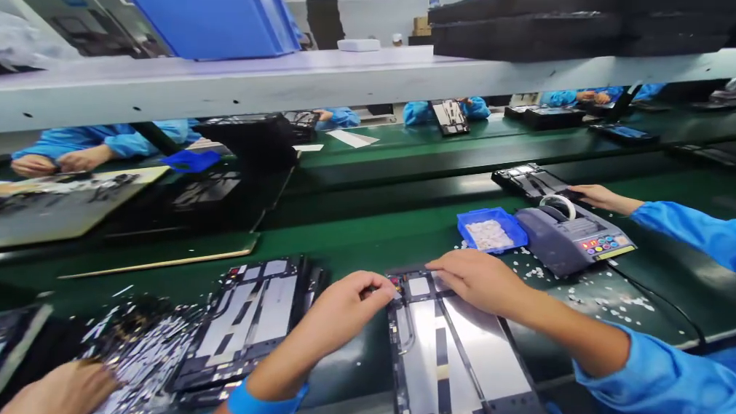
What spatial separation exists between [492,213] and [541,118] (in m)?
0.92

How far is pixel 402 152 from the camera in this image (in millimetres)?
1137

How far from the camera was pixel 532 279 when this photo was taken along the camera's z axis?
1.403 ft

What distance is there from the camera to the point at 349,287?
293mm

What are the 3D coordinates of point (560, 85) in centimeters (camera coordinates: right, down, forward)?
(27.6, -23.5, 27.7)

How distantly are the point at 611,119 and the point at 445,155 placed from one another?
91.5cm

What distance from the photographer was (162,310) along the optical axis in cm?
57.3

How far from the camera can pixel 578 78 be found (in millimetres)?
265

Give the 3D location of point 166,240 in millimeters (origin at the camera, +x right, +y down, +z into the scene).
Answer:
(-741, 162, 1080)

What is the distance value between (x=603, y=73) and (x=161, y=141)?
136.1 centimetres

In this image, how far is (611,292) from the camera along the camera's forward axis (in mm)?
370

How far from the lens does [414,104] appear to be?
115.4 cm

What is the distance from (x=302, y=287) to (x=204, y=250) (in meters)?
0.74

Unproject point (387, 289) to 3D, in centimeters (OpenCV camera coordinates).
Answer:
(2.7, 14.2, 30.8)

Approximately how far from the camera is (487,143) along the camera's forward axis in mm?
1078

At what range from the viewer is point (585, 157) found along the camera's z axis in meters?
0.88

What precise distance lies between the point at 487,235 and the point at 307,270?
42.0 centimetres
